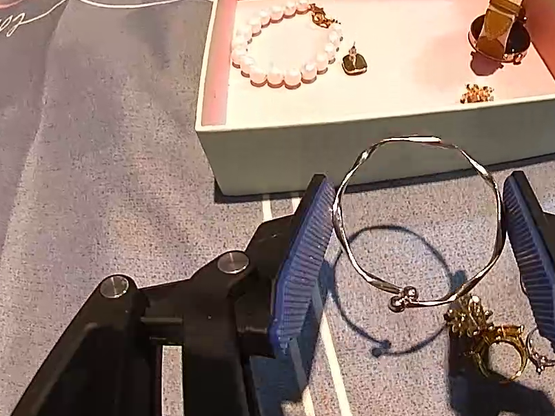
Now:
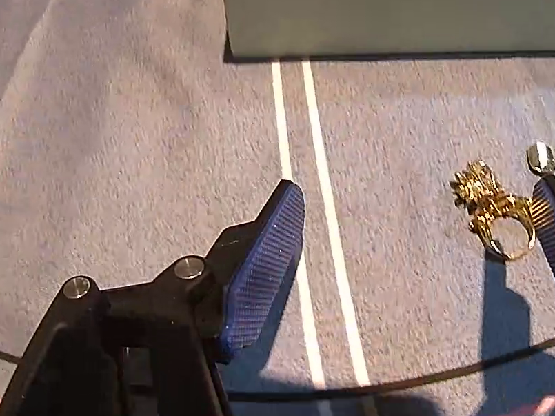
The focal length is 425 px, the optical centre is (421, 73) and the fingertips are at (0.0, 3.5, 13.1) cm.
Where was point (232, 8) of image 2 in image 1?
[216, 163]
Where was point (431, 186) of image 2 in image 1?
[426, 321]
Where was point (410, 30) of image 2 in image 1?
[398, 162]
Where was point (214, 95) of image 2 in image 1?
[209, 239]
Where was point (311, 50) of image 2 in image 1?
[299, 187]
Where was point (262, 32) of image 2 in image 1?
[248, 179]
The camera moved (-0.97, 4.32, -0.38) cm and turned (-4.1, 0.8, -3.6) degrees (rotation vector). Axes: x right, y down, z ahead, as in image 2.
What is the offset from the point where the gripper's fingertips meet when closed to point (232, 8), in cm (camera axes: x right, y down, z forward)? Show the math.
Same point in image 1: (216, 163)
Lens distortion: too large to triangulate
Depth by eye ≈ 15.3 cm
Right of the camera ≈ -7.4 cm
Down from the camera ≈ -2.5 cm
From the fingertips = (right, down, depth) − fingertips = (-7.4, -2.5, 15.3) − (0.0, 3.5, 13.1) = (-7.4, -6.0, 2.2) cm
Between the fingers? no
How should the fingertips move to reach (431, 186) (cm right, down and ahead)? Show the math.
Same point in image 1: (426, 321)
Lens distortion: too large to triangulate
Depth by eye ≈ 15.5 cm
Right of the camera = (x − centre x) × depth ÷ focal length = (431 − 421) × 15.5 ÷ 425 = 0.4 cm
Down from the camera = (y − centre y) × depth ÷ focal length = (186 − 73) × 15.5 ÷ 425 = 4.1 cm
From the fingertips = (right, down, depth) − fingertips = (0.4, 4.1, 15.5) − (0.0, 3.5, 13.1) = (0.4, 0.6, 2.4) cm
Between the fingers? no
